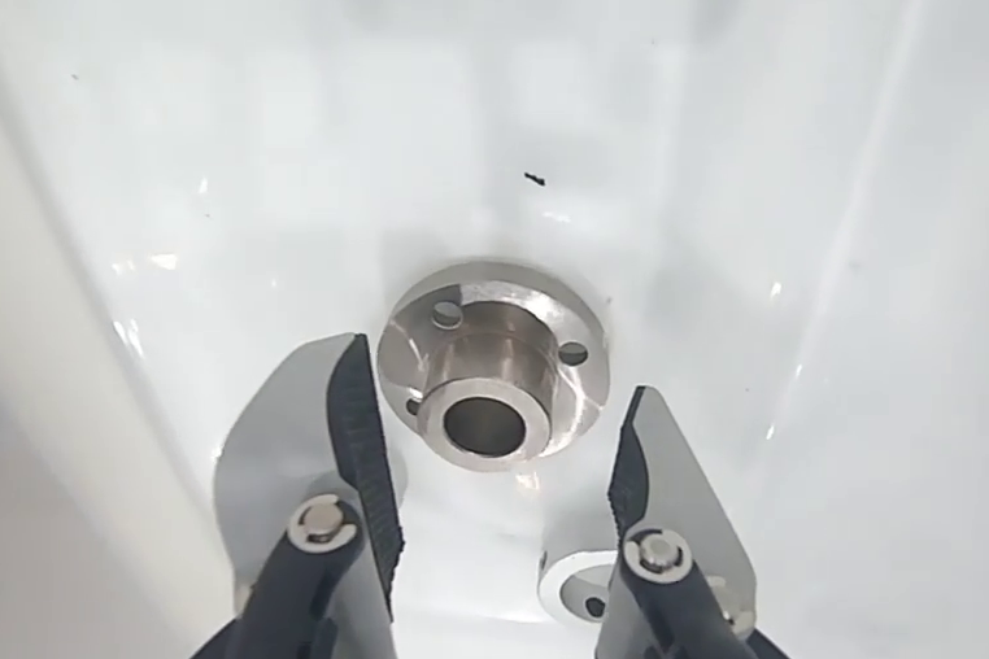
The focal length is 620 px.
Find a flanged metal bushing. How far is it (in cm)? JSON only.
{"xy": [492, 376], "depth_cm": 12.9}
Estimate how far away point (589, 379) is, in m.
0.14
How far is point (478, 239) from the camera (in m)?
0.14
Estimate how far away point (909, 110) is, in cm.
10.9
